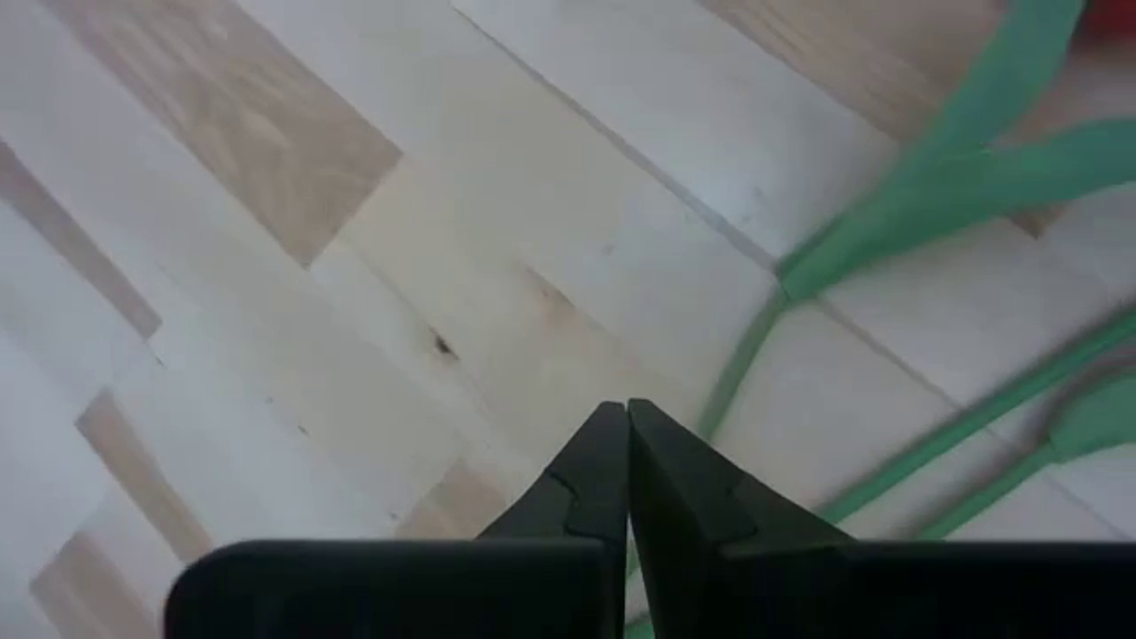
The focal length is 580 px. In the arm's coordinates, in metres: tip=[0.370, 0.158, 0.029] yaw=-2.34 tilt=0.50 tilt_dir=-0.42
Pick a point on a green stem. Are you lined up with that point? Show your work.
Green stem: pixel (1039, 458)
Going straight down, the gripper lands at: (640, 409)
Offset right in the image ≈ 0.093 m
Offset up in the image ≈ -0.010 m
Image right, in the arm's axes = (cos(yaw), sin(yaw)) = (cos(-2.34), sin(-2.34)) = (-0.696, -0.718)
Image up, in the arm's axes = (-sin(yaw), cos(yaw)) = (0.718, -0.696)
Move = offset right * image right + offset up * image up = 0.093 * (-0.696, -0.718) + (-0.010) * (0.718, -0.696) = (-0.072, -0.060) m
Target = tip + move = (0.370, 0.158) + (-0.072, -0.060) = (0.298, 0.098) m
Length of the move = sqrt((-0.072)^2 + (-0.060)^2) = 0.094 m
Lined up (within 0.02 m)? 0.094 >= 0.02, so no
